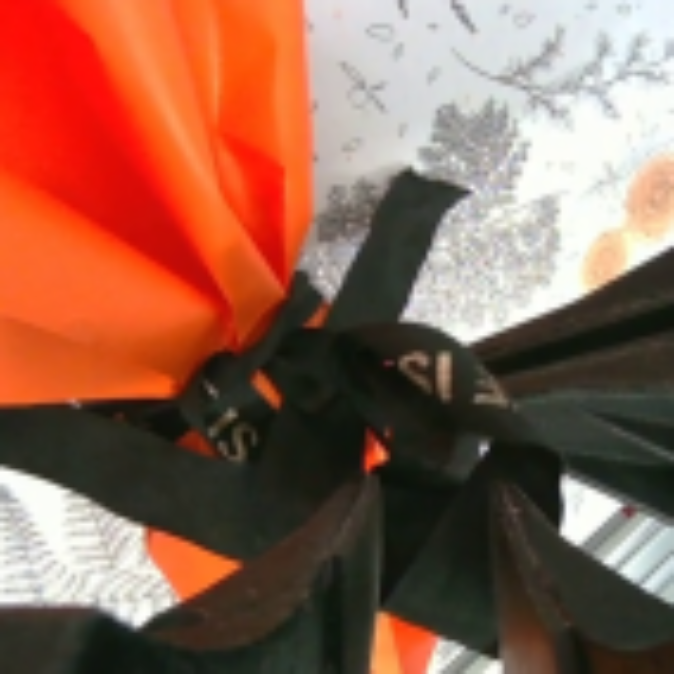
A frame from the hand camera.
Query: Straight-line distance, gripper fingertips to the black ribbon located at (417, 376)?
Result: 1.0 inches.
